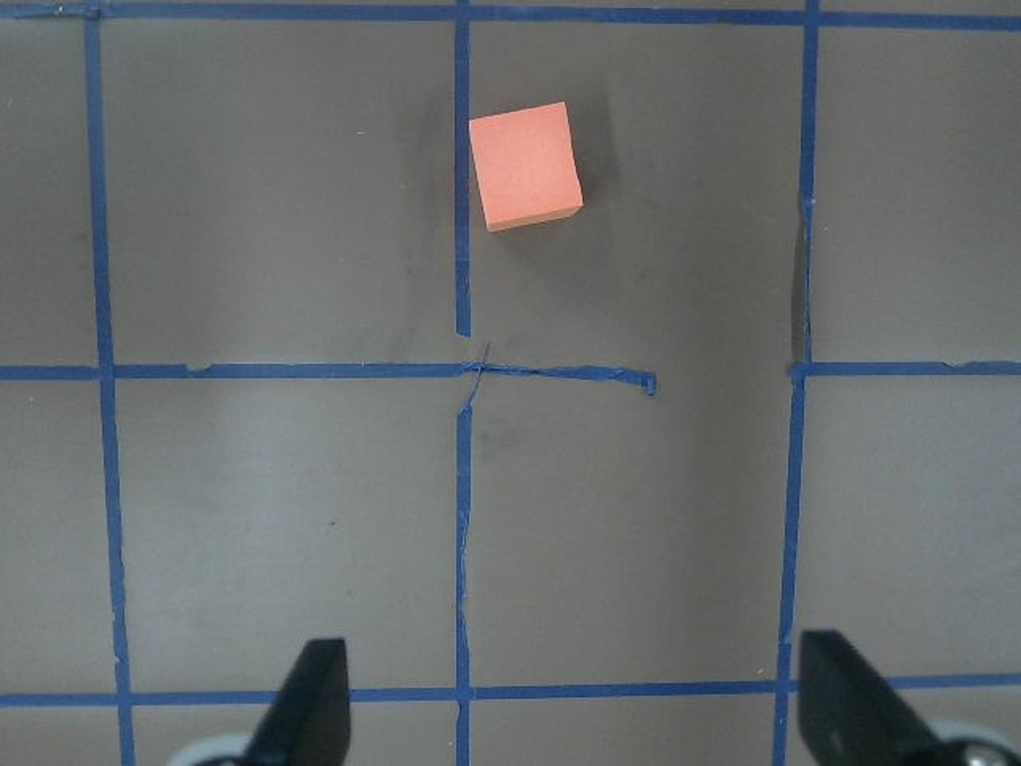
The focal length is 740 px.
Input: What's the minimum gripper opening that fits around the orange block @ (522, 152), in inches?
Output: 2.3 inches
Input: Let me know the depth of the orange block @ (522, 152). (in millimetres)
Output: 450 millimetres
